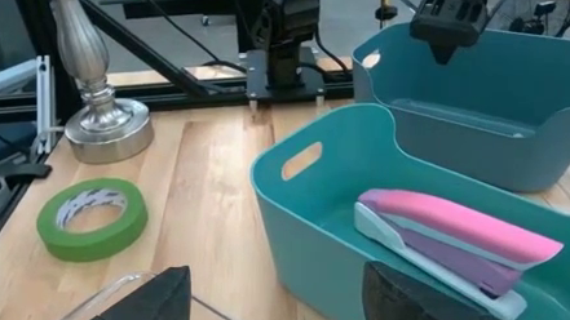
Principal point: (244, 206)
Query: Output the position of the pink stapler minus the position of the fingertips, along camera axes x right, y down, z forward, in cm.
Result: (18.0, 1.6, 22.9)
Query: where's the green tape roll relative to the fingertips? xyz in cm, axes x right, y down, z forward
Result: (-16.1, 2.0, 32.8)
